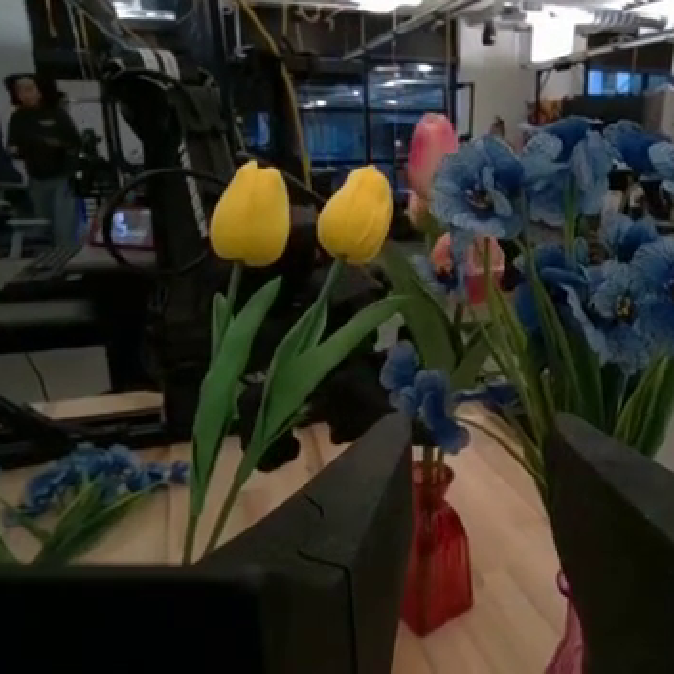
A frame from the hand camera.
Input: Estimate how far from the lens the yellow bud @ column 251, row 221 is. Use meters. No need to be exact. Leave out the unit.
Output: 0.27
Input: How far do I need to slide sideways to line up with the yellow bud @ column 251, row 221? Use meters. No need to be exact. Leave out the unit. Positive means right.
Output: -0.09
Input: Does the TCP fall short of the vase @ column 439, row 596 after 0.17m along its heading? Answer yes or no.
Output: Yes.
